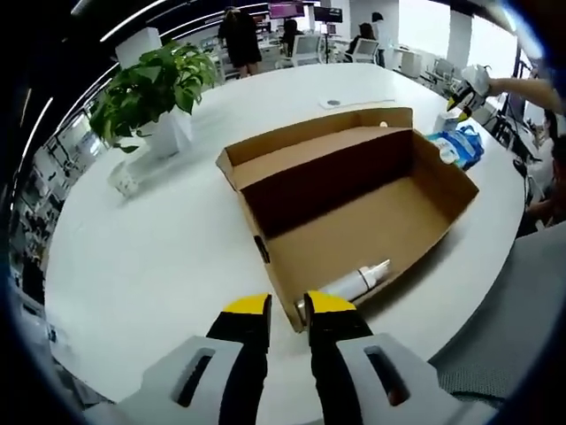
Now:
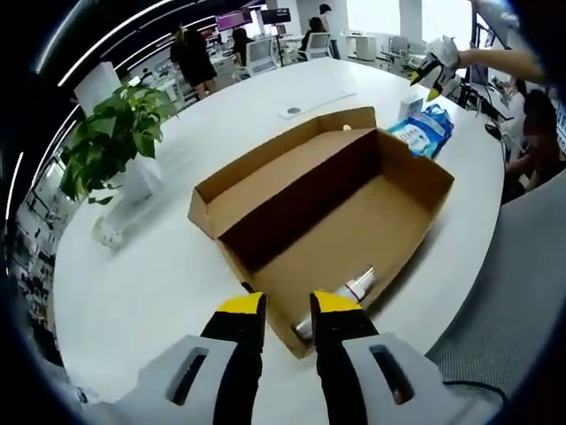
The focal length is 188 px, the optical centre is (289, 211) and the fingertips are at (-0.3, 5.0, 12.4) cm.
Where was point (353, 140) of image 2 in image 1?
[388, 133]
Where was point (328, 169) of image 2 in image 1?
[360, 154]
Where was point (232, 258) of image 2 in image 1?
[250, 216]
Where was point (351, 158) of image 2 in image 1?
[383, 151]
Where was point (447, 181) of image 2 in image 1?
[471, 192]
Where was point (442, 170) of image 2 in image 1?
[469, 180]
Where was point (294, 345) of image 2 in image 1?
[296, 314]
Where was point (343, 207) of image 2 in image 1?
[366, 198]
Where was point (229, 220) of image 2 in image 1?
[254, 177]
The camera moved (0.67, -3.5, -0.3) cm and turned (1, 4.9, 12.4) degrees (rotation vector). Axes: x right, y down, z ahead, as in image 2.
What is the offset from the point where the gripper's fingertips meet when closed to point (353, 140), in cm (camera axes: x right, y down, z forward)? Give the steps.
Same point in image 1: (388, 133)
Lens distortion: too large to triangulate
Depth ≈ 25.3 cm
Right of the camera ≈ 9.5 cm
Down from the camera ≈ -10.6 cm
Offset = (right, down, depth) − fingertips = (9.5, -10.6, 25.3) − (-0.3, 5.0, 12.4) = (9.8, -15.6, 12.9) cm
If I closed now, would that point be between the fingertips? no
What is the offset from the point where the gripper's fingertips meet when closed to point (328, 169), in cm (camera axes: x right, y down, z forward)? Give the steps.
Same point in image 1: (360, 154)
Lens distortion: too large to triangulate
Depth ≈ 24.9 cm
Right of the camera ≈ 5.4 cm
Down from the camera ≈ -5.7 cm
Offset = (right, down, depth) − fingertips = (5.4, -5.7, 24.9) − (-0.3, 5.0, 12.4) = (5.7, -10.7, 12.5) cm
If I closed now, would that point be between the fingertips? no
